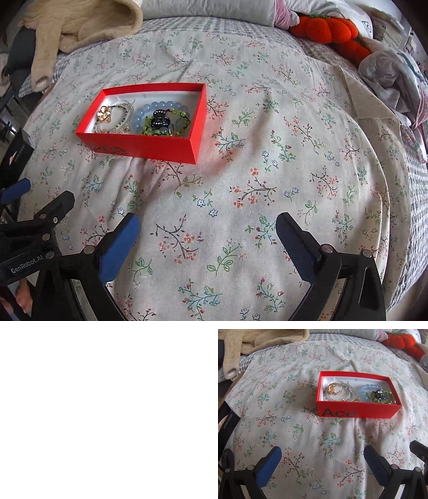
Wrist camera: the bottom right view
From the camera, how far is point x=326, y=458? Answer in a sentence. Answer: The camera is separated from point x=326, y=458 by 16.7 centimetres.
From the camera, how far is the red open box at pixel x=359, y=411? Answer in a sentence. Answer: The camera is separated from the red open box at pixel x=359, y=411 by 18.4 centimetres.
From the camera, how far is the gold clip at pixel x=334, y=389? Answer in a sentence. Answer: The camera is separated from the gold clip at pixel x=334, y=389 by 21.0 centimetres.
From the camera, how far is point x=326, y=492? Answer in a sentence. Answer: The camera is separated from point x=326, y=492 by 12.8 centimetres.
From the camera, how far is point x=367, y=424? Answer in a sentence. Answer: The camera is separated from point x=367, y=424 by 20.0 centimetres.
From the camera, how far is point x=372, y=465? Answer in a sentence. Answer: The camera is separated from point x=372, y=465 by 8.1 centimetres.
